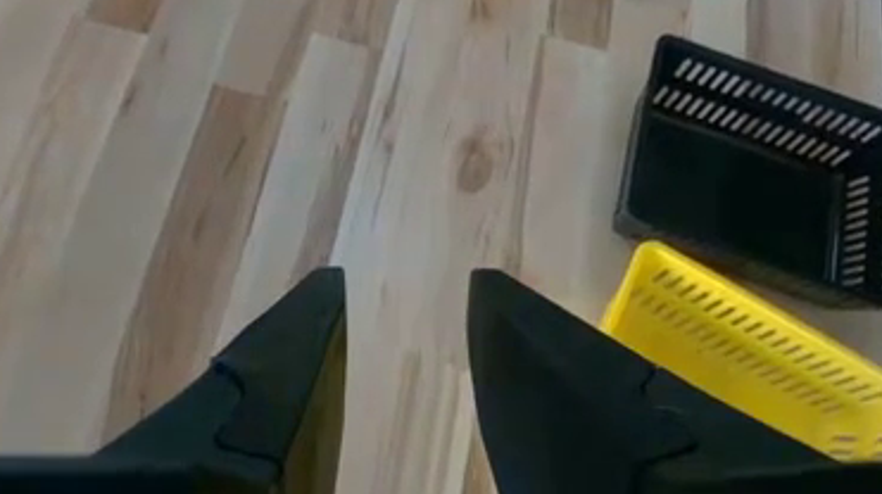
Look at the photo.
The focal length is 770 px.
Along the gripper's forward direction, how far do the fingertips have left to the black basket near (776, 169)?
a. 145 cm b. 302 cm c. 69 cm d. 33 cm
d.
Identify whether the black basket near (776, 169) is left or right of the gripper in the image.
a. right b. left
a.
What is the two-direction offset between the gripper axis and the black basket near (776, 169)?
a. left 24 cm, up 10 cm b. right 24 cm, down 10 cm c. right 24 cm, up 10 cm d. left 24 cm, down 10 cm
b.
